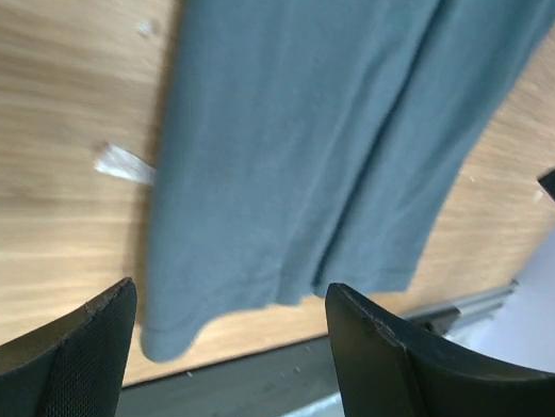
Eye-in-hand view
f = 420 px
Does the extended centerline of the gripper come within 0.85 inches of the blue-grey cloth at pixel <330, 105>? Reply YES or NO.
NO

